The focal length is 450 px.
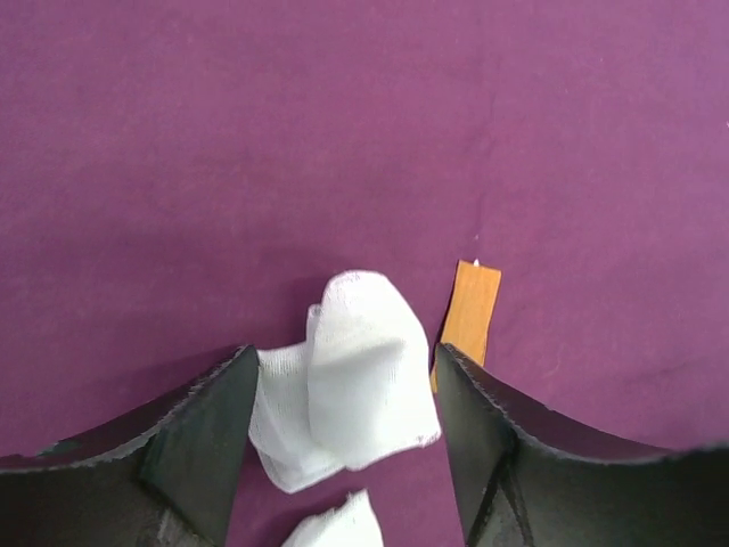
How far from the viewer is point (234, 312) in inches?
5.85

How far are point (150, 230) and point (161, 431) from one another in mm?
77

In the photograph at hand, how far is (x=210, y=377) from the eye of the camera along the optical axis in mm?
111

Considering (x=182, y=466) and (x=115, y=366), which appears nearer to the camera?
(x=182, y=466)

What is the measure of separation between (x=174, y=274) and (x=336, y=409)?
6.9cm

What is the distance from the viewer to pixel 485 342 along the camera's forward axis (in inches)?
7.79

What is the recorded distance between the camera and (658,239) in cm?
26.1

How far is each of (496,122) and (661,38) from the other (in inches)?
5.81

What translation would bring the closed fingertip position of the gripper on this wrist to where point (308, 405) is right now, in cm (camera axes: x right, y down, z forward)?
(-1.4, 1.9, 0.3)

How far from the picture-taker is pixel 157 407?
0.093 m

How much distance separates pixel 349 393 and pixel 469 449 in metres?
0.052

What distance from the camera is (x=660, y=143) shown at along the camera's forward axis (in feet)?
0.855

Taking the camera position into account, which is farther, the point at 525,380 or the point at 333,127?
the point at 525,380

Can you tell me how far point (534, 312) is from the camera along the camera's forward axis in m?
0.213

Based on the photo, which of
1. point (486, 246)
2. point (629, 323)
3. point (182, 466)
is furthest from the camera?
point (629, 323)

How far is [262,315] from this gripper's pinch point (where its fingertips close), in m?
0.032

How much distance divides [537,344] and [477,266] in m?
0.054

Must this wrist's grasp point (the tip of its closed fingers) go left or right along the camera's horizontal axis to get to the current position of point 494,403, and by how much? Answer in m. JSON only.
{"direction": "right", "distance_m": 0.034}

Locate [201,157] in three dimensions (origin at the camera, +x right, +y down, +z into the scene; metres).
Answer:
(-0.056, -0.039, 0.144)

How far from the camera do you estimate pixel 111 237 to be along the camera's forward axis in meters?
0.132

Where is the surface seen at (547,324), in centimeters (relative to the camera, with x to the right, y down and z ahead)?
(8.6, 2.3, 21.8)

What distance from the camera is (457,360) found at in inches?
4.84

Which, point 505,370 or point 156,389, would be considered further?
point 505,370

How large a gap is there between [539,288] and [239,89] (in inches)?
6.21

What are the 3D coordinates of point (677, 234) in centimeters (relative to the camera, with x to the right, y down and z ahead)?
(18.8, -2.6, 27.0)

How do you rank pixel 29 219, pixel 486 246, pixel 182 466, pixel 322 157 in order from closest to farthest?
pixel 182 466 → pixel 29 219 → pixel 322 157 → pixel 486 246

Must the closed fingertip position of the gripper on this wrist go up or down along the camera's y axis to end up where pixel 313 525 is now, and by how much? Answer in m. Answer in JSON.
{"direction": "down", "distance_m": 0.064}
